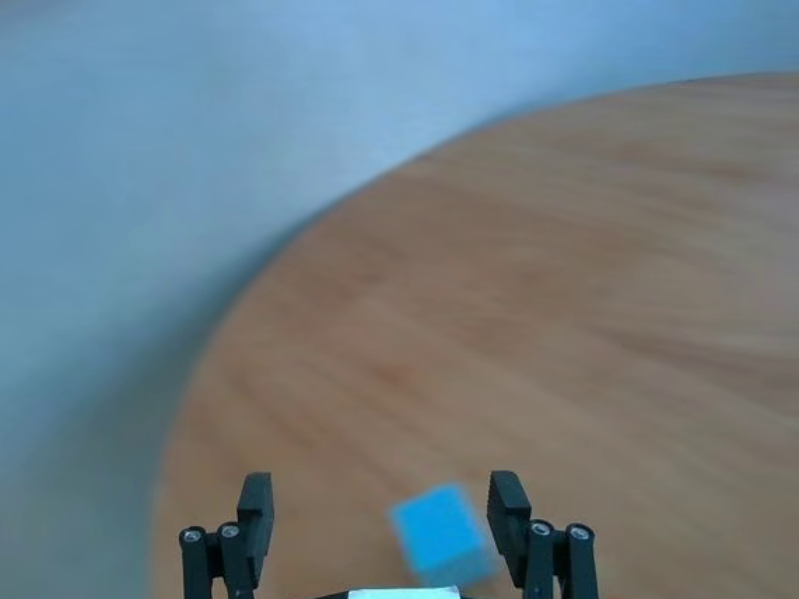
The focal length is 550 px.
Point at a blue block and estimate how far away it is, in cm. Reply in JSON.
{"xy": [444, 542], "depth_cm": 21.8}
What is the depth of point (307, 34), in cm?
40.3
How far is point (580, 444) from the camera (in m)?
0.261
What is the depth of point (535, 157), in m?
0.439
